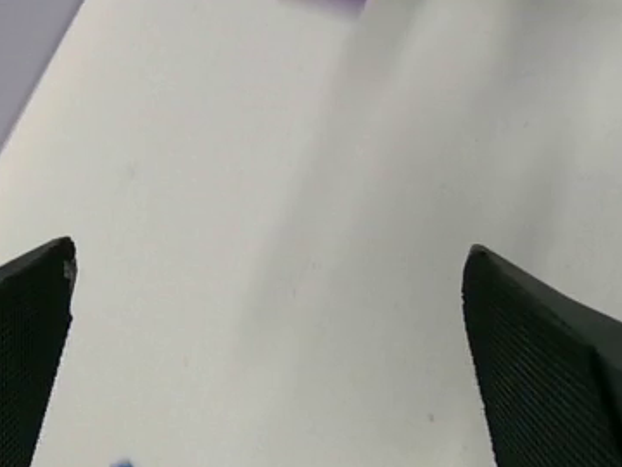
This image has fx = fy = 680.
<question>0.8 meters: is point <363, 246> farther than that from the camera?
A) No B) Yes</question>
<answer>A</answer>
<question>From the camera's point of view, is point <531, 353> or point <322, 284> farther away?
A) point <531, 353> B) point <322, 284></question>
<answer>B</answer>
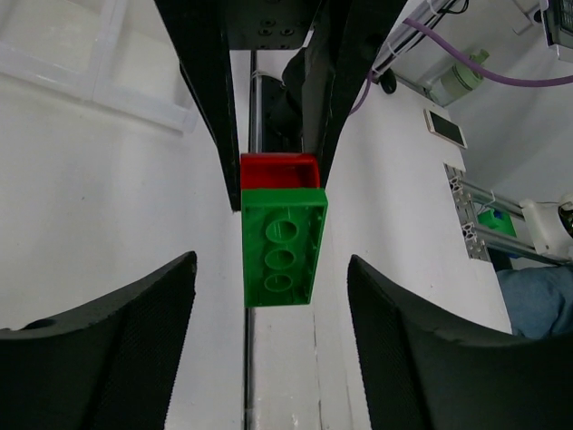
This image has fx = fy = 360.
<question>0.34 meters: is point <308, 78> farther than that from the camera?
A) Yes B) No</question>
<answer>B</answer>
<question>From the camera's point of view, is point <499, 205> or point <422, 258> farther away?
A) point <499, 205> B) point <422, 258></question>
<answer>A</answer>
